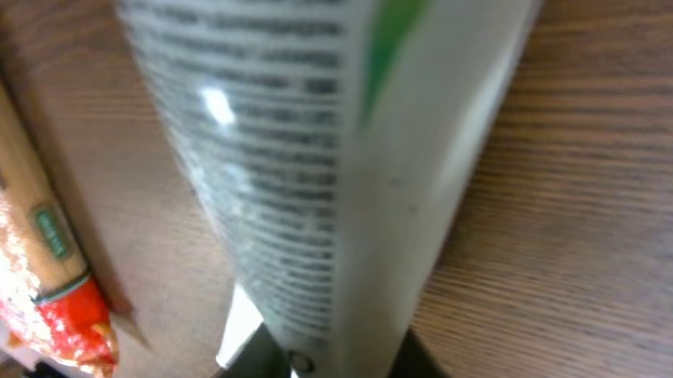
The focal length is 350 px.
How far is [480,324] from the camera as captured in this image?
0.09 meters

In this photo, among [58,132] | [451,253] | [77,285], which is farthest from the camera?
[77,285]

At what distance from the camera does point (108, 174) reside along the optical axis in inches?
5.81

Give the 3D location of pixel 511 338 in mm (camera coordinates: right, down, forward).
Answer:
(45, 38, 89)

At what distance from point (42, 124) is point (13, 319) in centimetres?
12.5

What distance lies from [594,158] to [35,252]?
231 millimetres

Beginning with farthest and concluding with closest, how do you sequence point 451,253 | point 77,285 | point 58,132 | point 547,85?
point 77,285, point 58,132, point 451,253, point 547,85

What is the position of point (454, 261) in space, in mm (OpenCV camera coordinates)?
(29, 18, 87)

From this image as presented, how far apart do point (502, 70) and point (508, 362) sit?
75 mm

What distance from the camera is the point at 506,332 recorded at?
0.09 m

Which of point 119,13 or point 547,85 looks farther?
point 119,13

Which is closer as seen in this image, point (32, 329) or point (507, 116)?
point (507, 116)

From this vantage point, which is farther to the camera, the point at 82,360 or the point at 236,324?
the point at 82,360

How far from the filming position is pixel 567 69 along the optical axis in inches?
2.35

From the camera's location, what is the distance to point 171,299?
17.1 cm

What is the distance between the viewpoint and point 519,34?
6.1 centimetres

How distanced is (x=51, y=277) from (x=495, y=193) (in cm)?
21.9

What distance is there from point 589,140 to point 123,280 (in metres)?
0.21

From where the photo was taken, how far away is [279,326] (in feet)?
0.23

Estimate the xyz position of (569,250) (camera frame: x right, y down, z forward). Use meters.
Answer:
(0.049, 0.013, 0.073)

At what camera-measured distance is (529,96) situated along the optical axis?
0.210 ft

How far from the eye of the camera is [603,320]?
0.07m

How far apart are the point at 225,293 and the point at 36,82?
0.385 ft
